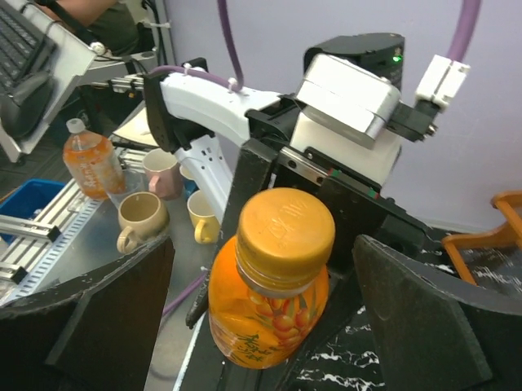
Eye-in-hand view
To center on the cap located at column 287, row 227, the arm must translate right.
Right now, the bottle located at column 269, row 273 is 2.8 cm from the gripper tips.
The z-distance from the camera to the cap located at column 287, row 227 is 12.3 cm.
